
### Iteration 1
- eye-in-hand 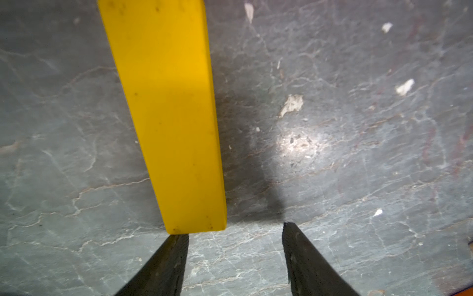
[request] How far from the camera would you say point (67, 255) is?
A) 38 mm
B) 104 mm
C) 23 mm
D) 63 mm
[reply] B)

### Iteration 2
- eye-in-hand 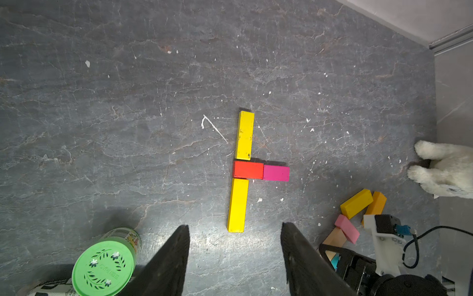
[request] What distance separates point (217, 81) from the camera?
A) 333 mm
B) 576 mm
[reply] A)
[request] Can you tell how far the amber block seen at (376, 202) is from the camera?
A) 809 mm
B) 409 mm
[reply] B)
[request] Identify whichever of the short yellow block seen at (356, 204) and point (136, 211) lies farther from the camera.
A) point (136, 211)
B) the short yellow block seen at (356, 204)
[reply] B)

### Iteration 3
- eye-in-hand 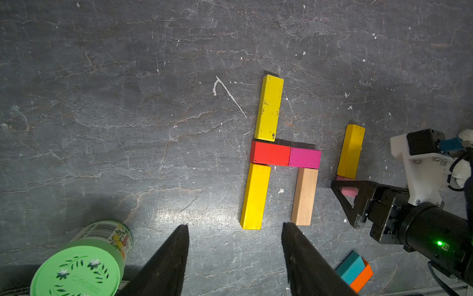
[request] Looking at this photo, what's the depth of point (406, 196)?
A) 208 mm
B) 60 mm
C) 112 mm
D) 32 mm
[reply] A)
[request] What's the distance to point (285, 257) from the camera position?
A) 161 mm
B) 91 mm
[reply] B)
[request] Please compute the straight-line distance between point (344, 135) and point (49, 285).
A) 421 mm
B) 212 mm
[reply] A)
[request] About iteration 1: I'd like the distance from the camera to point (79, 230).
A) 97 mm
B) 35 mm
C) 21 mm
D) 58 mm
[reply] A)
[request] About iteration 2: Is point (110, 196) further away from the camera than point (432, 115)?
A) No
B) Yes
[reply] A)
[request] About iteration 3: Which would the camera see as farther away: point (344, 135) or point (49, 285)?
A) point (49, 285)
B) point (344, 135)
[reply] B)
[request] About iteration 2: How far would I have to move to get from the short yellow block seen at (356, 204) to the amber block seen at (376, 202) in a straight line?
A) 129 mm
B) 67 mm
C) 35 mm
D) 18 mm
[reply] B)
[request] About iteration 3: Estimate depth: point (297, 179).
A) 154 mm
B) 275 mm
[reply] B)
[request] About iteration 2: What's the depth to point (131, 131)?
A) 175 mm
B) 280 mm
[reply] B)
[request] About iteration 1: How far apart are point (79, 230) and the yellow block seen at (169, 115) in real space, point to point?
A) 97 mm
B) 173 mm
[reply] A)
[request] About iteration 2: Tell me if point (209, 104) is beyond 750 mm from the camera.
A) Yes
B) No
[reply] B)
